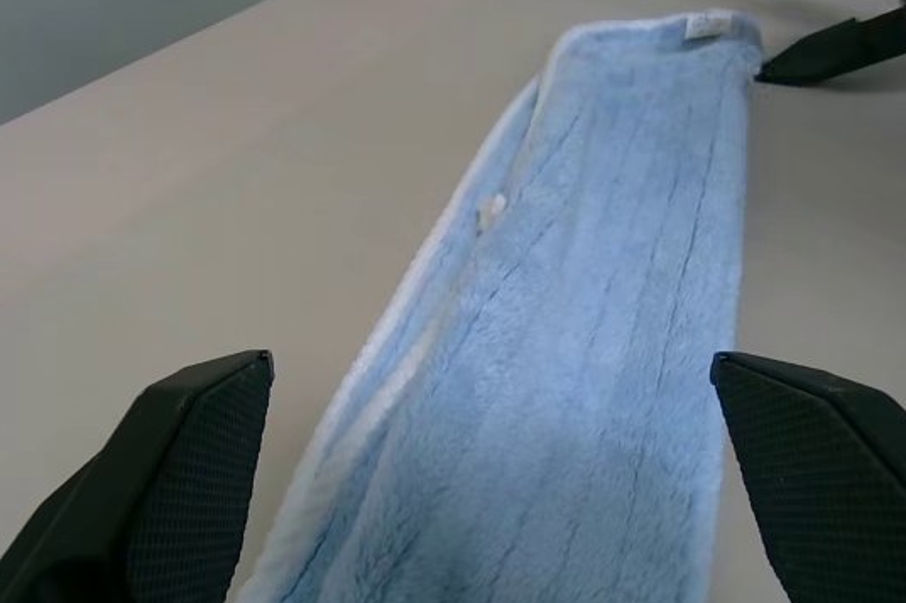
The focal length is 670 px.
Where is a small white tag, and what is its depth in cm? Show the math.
Position in the image: (710, 24)
Edges: (687, 27), (731, 22)
Size in pixels = sqrt((731 - 687)^2 + (27 - 22)^2) = 44 px
True size ≈ 2.2 cm
Distance = focal length * true size / size in pixels = 670 * 2.2 / 44 = 33.5 cm
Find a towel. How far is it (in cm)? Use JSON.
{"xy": [487, 551], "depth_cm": 15.1}
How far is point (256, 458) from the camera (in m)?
0.095
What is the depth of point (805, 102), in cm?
28.5
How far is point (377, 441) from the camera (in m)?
0.174
